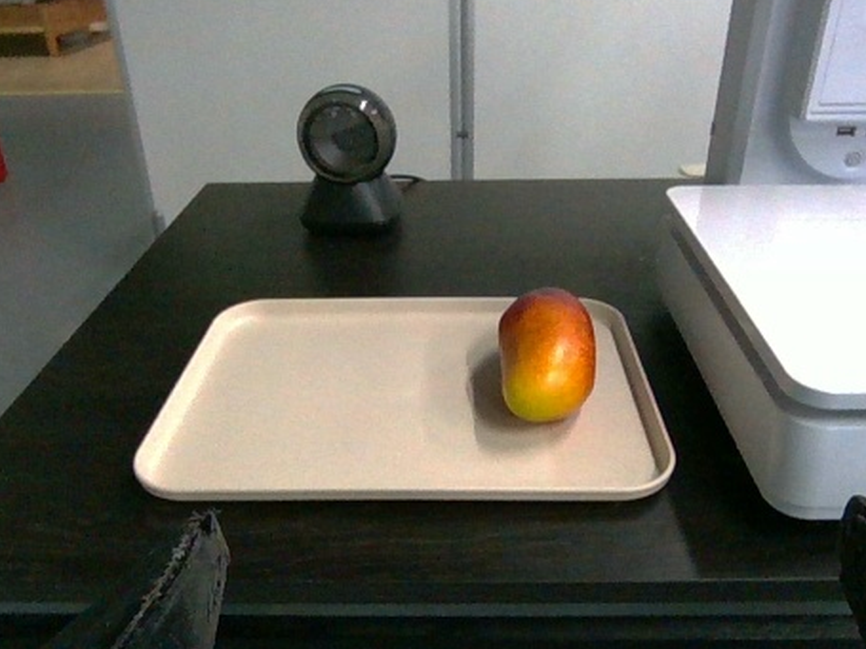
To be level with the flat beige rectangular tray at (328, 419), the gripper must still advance 12 inches.
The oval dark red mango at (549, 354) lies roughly 14 inches from the fingertips.
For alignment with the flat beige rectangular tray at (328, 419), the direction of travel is left.
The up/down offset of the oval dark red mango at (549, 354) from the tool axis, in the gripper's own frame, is 6 inches down.
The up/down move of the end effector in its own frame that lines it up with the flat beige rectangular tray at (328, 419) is 8 inches down.
